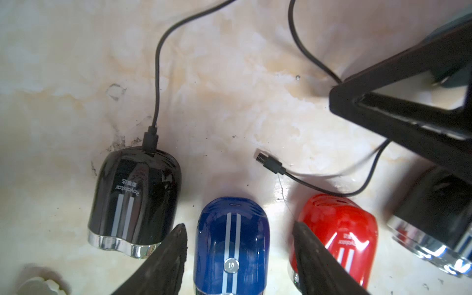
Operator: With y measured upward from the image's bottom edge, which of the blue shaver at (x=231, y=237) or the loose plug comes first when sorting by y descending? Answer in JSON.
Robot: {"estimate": "the loose plug"}
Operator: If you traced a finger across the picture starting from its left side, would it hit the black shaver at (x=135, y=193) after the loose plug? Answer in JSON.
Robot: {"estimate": "no"}
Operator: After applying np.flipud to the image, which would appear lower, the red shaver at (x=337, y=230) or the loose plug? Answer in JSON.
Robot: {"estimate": "the loose plug"}
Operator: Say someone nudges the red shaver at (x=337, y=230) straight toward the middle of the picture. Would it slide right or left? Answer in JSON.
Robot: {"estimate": "left"}
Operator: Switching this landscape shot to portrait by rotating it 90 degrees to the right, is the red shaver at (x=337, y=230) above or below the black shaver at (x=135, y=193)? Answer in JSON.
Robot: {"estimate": "below"}
